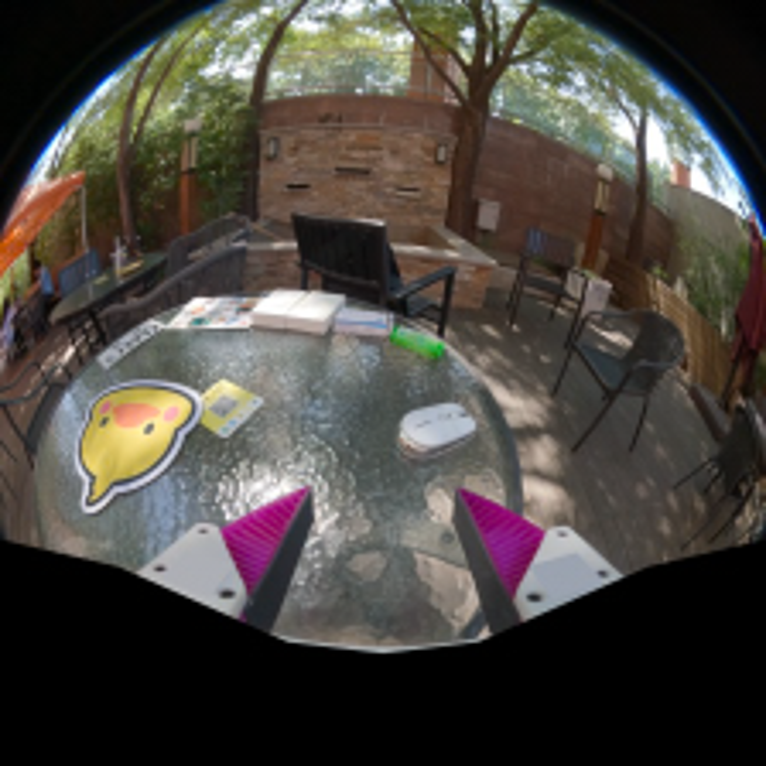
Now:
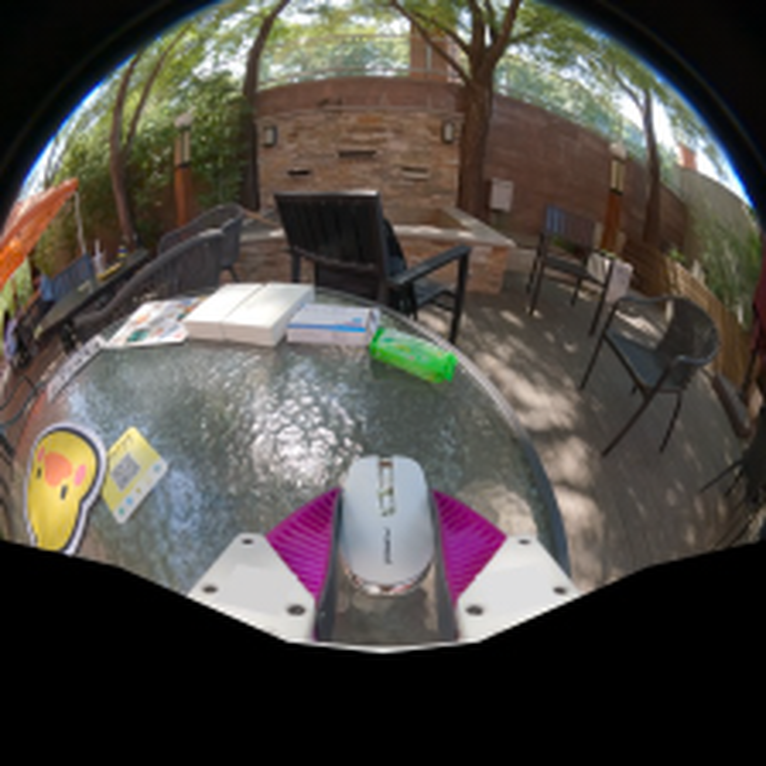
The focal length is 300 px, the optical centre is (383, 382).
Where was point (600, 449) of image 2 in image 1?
[569, 446]
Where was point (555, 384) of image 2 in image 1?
[529, 390]
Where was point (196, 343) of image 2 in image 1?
[260, 330]
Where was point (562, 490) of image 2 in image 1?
[534, 478]
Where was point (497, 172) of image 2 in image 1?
[485, 193]
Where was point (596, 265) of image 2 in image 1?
[576, 283]
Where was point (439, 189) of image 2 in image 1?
[429, 209]
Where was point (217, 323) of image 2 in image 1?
[281, 315]
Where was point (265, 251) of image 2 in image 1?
[266, 261]
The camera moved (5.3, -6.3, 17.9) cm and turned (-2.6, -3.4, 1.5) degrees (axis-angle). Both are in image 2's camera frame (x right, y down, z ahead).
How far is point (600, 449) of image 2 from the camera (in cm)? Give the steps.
Same point in image 1: (569, 446)
Lens distortion: too large to triangulate
Depth ≈ 110.3 cm
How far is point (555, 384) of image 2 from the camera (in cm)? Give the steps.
Same point in image 1: (529, 390)
Lens distortion: too large to triangulate
Depth ≈ 143.9 cm
